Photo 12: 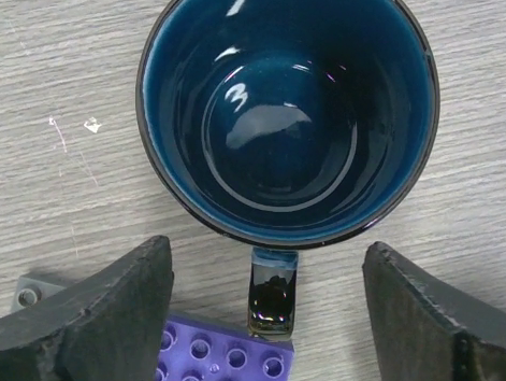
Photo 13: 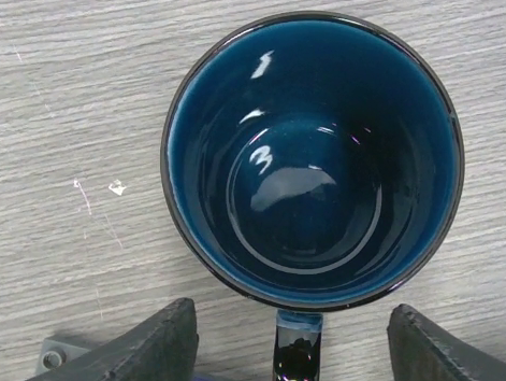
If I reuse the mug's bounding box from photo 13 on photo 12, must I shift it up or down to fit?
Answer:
up
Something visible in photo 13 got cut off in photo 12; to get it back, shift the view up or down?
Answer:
up
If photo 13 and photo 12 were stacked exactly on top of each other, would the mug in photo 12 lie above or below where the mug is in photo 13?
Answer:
above
